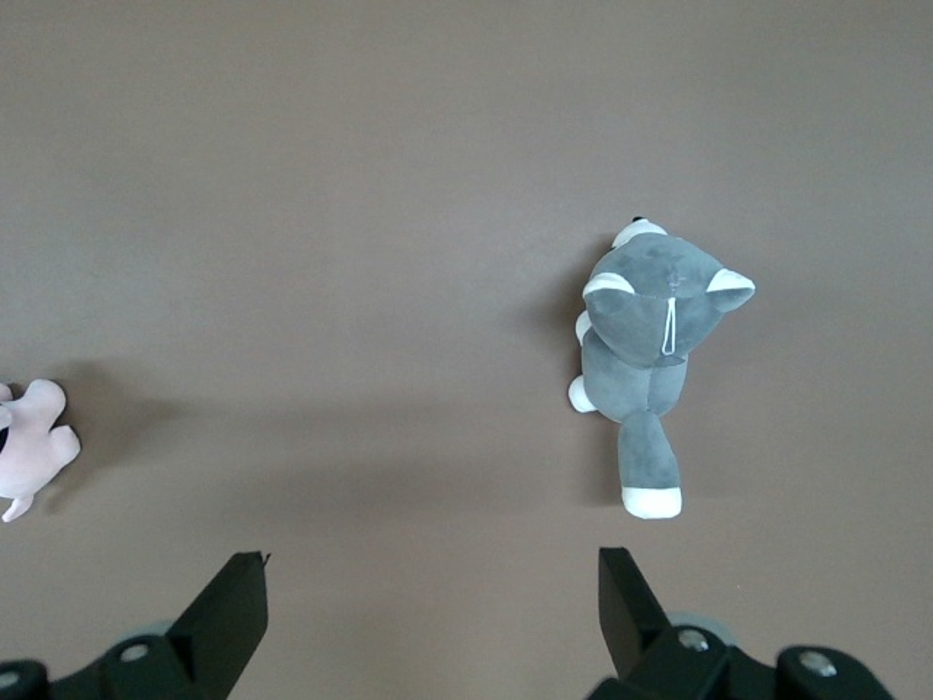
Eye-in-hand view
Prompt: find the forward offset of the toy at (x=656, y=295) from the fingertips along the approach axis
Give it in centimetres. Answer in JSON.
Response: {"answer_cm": 30.1}

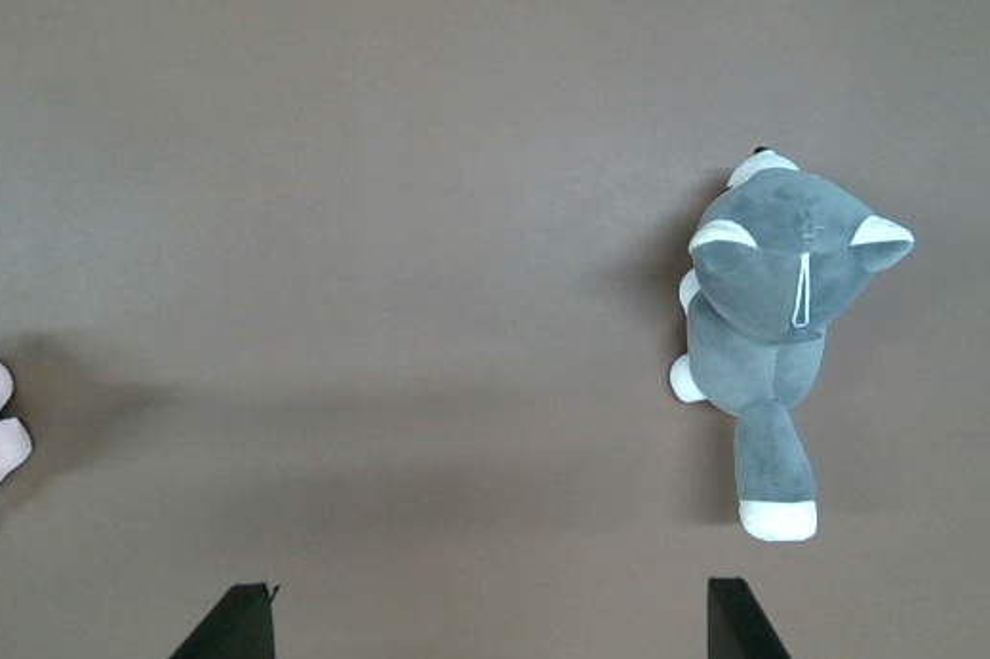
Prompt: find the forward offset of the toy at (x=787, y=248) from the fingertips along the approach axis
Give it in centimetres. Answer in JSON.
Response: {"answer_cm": 30.1}

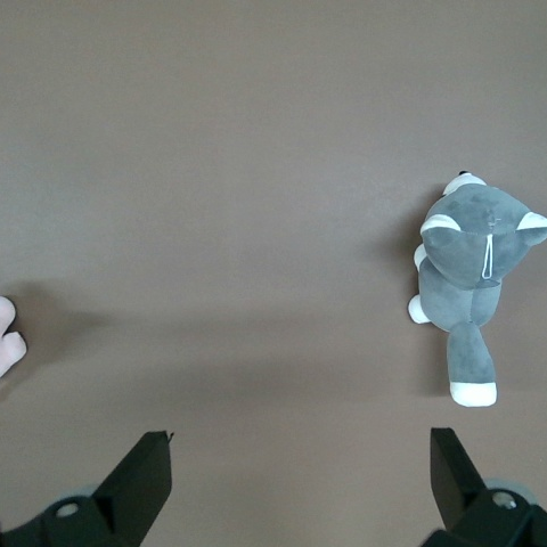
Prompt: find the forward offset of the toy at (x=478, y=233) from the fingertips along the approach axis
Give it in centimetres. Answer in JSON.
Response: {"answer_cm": 30.1}

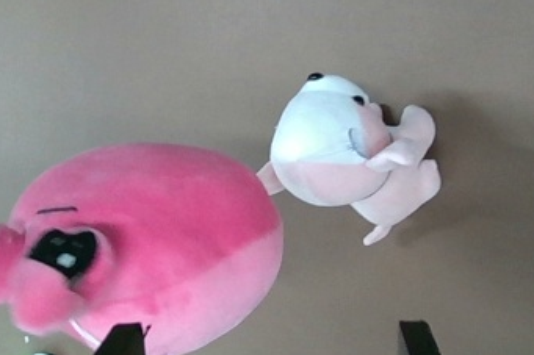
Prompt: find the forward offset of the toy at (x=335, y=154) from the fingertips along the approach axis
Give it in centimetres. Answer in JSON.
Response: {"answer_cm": 32.2}

